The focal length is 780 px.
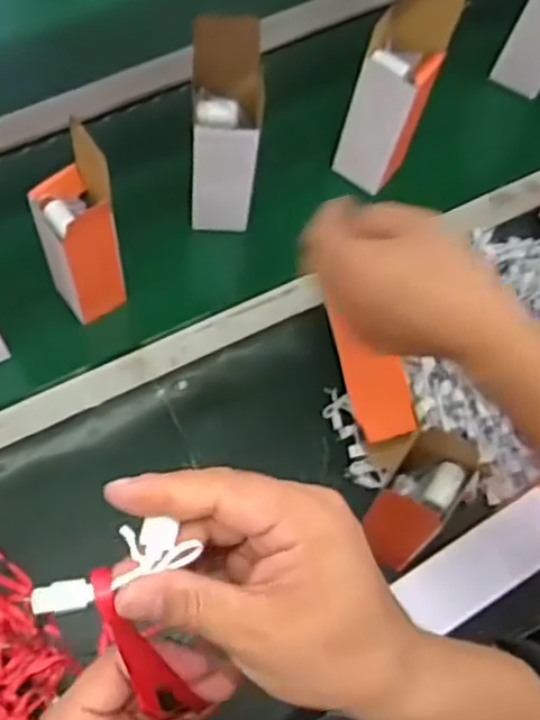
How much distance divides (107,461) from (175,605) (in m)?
0.525

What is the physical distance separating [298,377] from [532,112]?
1.614ft

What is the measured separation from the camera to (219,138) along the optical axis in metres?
0.796

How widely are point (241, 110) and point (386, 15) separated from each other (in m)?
0.180

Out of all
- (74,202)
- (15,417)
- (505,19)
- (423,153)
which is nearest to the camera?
(74,202)

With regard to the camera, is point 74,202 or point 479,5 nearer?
point 74,202

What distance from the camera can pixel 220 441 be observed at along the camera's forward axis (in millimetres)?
825

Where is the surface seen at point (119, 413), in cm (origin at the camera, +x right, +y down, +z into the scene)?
(-16.2, 5.9, 81.8)

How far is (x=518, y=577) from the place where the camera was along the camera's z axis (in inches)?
27.98

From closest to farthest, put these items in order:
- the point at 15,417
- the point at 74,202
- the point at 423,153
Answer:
the point at 74,202 → the point at 15,417 → the point at 423,153

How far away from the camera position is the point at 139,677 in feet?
1.085

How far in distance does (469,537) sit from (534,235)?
0.413m

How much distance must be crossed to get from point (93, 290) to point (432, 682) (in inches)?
22.39

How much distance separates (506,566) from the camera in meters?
0.714

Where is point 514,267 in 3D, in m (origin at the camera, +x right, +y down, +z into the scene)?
(0.268, -0.098, 0.902)

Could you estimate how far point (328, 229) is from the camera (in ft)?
1.720

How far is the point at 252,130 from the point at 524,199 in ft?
1.239

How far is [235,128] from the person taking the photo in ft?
2.586

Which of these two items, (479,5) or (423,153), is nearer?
(479,5)

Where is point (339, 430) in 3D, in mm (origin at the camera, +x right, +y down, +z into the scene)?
(73, 78, 839)

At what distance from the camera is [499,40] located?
1.023 metres

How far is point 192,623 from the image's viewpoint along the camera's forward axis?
295mm

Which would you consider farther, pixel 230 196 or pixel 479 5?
pixel 479 5
